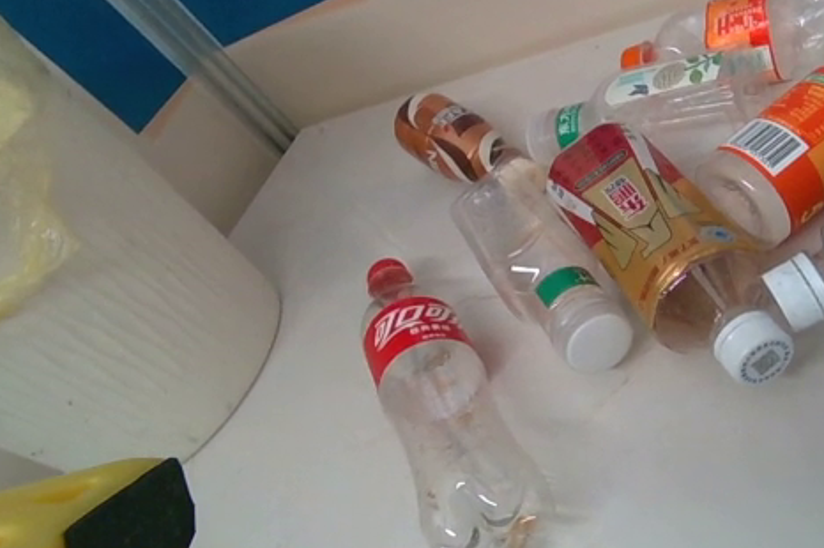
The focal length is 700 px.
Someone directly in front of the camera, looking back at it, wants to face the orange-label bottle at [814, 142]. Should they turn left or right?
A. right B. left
B.

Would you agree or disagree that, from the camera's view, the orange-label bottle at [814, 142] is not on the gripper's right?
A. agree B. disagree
B.

